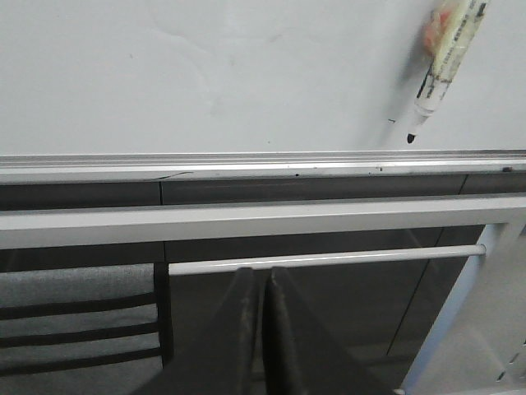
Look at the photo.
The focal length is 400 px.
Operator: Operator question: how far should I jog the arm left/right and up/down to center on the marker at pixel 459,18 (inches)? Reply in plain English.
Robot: I'd say 4.3 inches to the right and 3.0 inches up.
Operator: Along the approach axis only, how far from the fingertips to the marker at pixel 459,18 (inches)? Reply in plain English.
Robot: 5.6 inches in the pointing direction.
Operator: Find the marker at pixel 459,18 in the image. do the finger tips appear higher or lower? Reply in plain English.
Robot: In the image, the finger tips appear lower than the marker at pixel 459,18.
